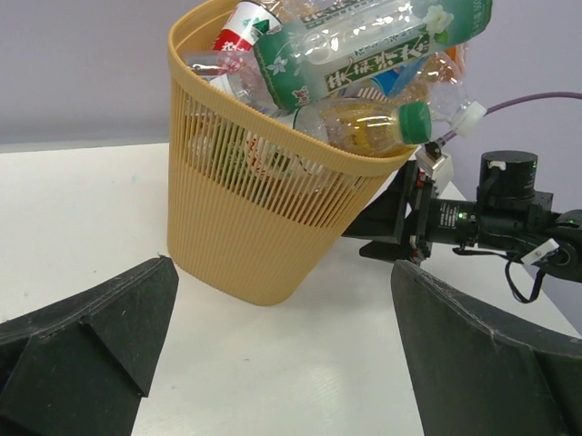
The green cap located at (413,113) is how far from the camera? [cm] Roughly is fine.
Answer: 32 cm.
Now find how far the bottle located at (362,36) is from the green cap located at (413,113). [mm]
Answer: 73 mm.
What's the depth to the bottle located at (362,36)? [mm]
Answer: 294 mm.
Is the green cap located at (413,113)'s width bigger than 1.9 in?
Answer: No.
